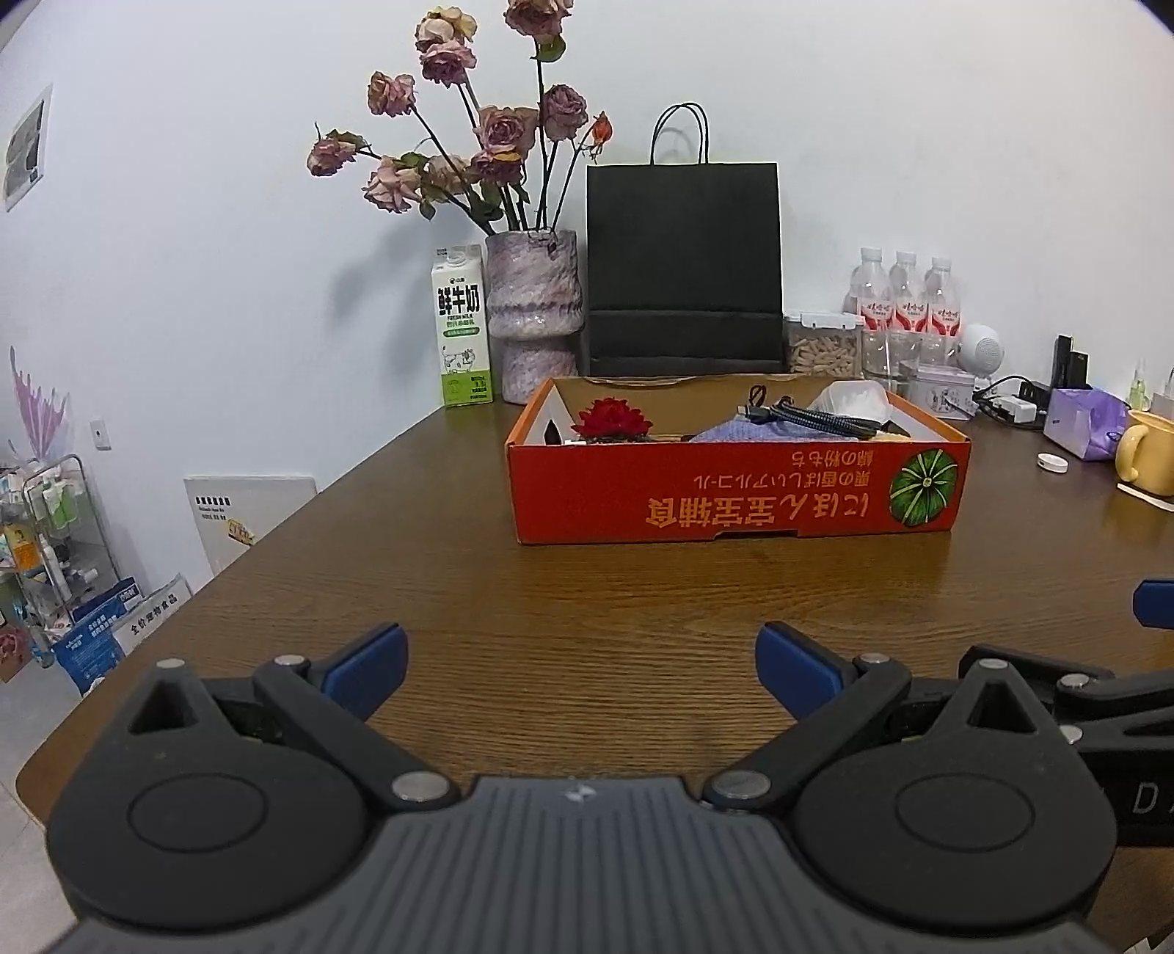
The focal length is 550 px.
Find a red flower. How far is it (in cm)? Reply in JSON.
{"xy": [611, 420], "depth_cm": 41.9}
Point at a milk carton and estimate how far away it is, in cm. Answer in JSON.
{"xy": [461, 327], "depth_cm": 74.4}
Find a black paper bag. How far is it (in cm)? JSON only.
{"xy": [683, 268], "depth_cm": 65.9}
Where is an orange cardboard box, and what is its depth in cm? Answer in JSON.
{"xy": [734, 500], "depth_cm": 34.6}
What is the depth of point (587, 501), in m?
0.353
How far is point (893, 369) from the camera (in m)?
0.651
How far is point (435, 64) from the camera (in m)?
0.454
